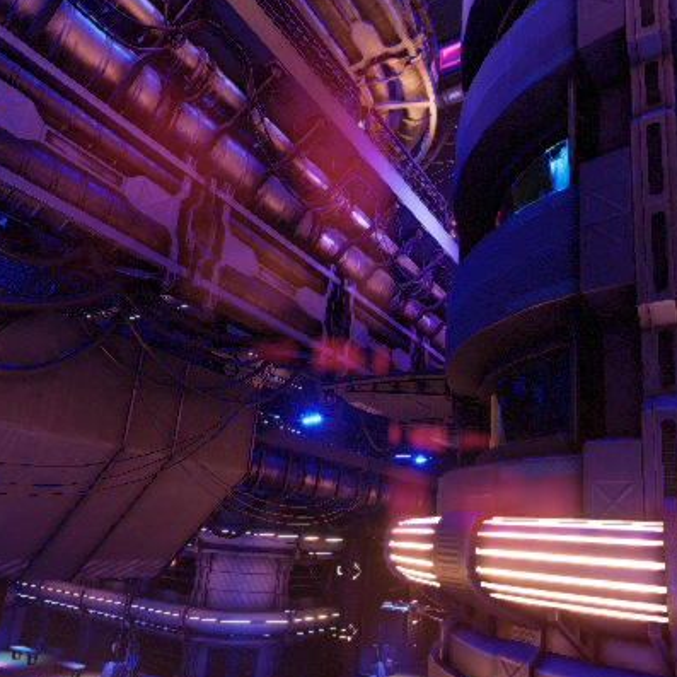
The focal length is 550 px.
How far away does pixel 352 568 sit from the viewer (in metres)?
34.9

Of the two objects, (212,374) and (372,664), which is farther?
(372,664)

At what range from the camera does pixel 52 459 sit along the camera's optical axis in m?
12.9

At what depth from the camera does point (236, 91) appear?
12544 mm

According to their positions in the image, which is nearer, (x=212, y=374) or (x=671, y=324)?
(x=671, y=324)

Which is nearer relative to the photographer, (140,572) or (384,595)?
(140,572)

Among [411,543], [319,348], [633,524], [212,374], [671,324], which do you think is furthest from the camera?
[212,374]

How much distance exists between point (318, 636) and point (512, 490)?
33.0m

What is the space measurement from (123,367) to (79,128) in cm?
439

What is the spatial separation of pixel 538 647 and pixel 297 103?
12.1 meters

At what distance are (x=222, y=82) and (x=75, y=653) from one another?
121 ft

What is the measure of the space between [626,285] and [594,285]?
0.30 m

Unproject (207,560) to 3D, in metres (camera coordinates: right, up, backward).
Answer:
(-7.46, -12.89, -30.87)

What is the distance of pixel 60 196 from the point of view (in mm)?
10451

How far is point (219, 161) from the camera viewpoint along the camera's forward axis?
13.4 m

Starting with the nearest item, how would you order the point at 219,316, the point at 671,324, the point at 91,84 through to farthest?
the point at 671,324, the point at 91,84, the point at 219,316

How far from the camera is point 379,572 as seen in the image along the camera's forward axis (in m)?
38.1

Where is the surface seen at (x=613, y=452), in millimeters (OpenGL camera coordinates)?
(2459, -1031, -4578)

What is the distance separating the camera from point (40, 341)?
12.7 m

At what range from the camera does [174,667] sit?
1187 inches

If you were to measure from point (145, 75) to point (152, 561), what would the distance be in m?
13.4

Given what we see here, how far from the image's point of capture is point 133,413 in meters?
14.2

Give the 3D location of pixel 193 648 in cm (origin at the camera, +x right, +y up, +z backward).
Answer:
(-797, -1729, -2920)
